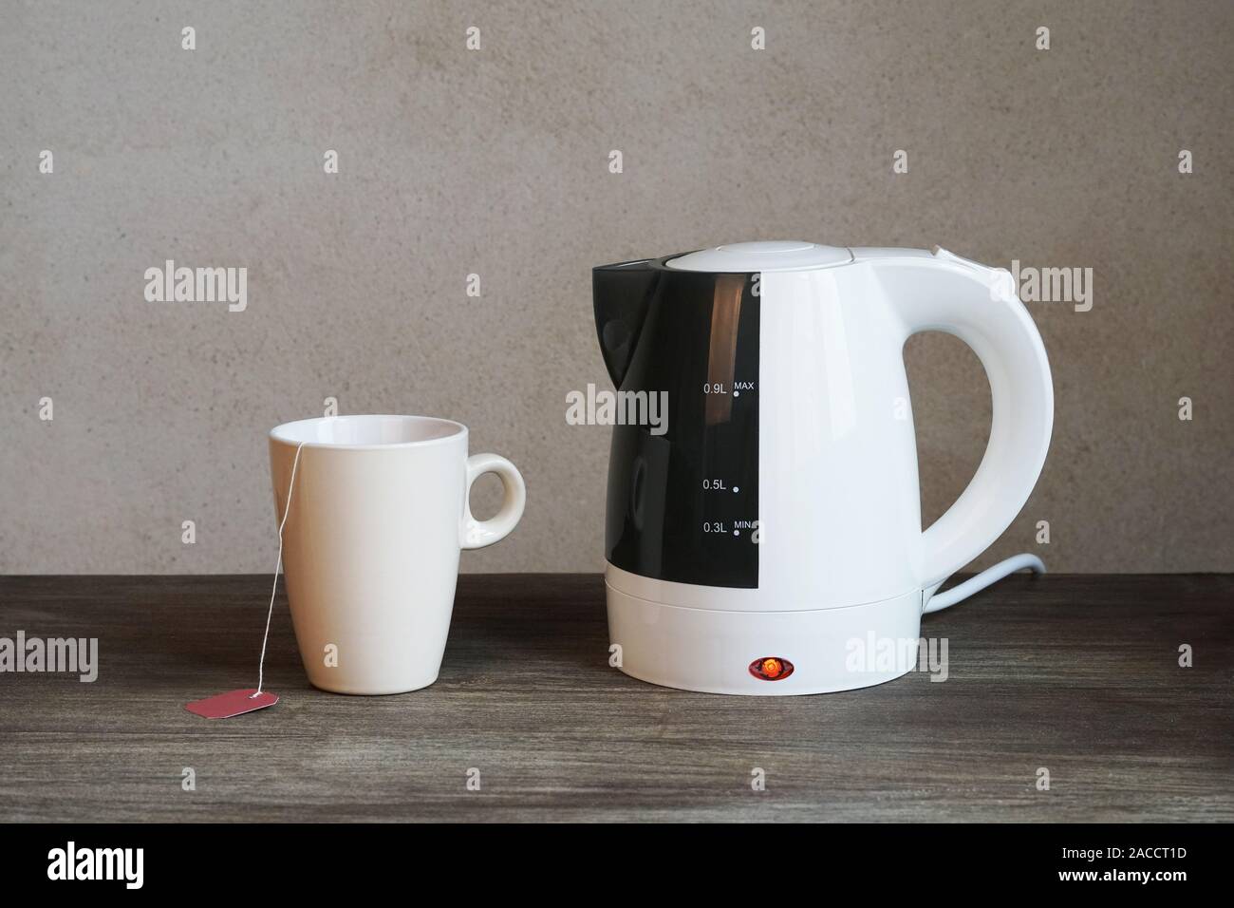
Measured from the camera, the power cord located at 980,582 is 91 cm away.
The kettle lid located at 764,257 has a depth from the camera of 77 cm.
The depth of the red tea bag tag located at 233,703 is 75 cm.
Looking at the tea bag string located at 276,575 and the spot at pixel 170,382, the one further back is the spot at pixel 170,382.
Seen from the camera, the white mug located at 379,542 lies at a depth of 74 cm.
